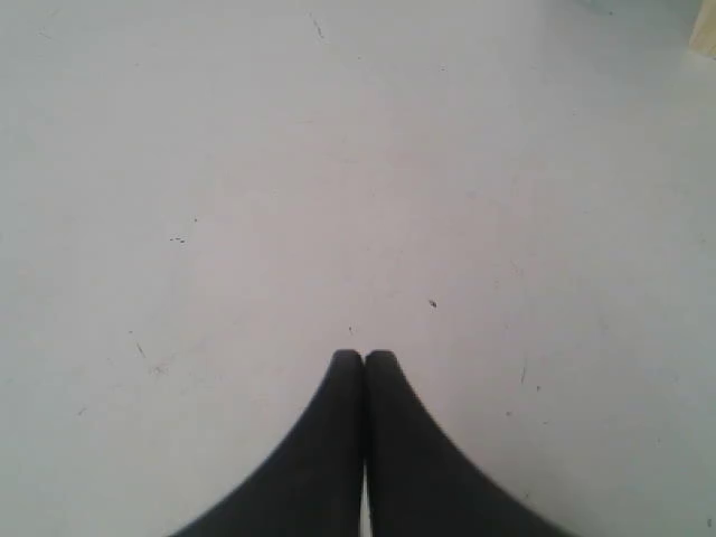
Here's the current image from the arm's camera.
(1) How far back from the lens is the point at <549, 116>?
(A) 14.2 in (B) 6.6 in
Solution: (A) 14.2 in
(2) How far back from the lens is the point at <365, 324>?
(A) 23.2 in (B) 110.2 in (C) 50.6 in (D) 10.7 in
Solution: (D) 10.7 in
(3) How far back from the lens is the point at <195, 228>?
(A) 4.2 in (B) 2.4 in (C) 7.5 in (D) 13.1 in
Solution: (D) 13.1 in
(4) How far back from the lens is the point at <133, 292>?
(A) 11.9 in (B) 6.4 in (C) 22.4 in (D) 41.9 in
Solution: (A) 11.9 in
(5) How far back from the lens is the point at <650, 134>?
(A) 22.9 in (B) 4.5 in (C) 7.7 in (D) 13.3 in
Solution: (D) 13.3 in
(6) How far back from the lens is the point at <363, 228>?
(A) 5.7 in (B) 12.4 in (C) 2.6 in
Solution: (B) 12.4 in
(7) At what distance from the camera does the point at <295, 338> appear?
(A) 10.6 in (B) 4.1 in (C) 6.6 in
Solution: (A) 10.6 in
